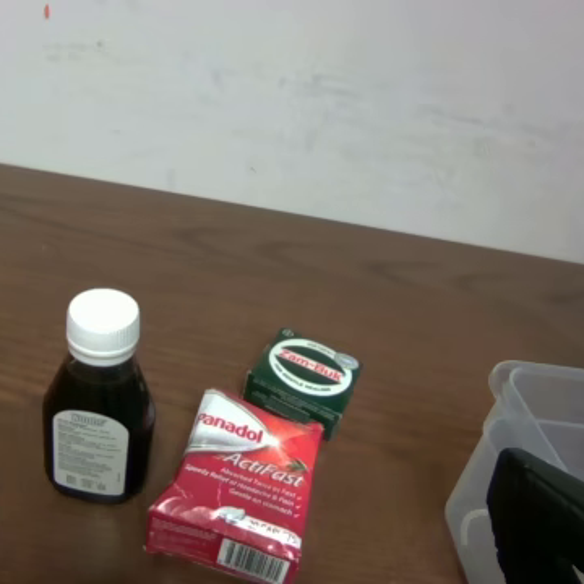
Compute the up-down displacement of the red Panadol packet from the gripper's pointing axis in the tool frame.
down 0.120 m

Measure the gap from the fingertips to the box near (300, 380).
0.241 m

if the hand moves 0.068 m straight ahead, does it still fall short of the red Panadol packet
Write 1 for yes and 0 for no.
1

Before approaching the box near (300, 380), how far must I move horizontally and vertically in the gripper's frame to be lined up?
right 0.046 m, down 0.123 m

